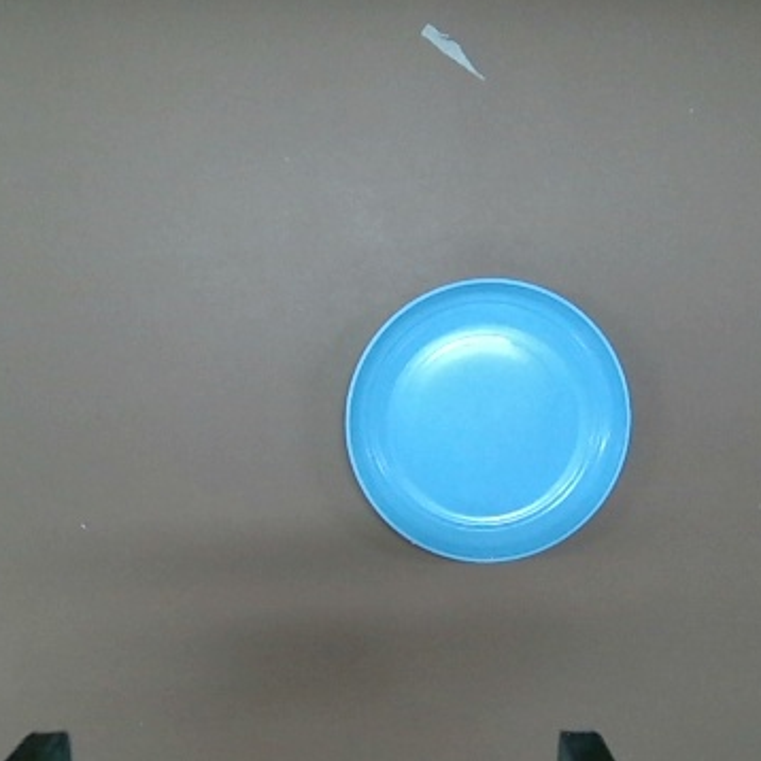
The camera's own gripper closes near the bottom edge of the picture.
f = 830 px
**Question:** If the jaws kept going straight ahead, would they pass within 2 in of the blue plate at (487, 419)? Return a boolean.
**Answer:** False

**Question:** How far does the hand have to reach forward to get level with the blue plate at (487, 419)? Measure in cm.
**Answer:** 42.7 cm

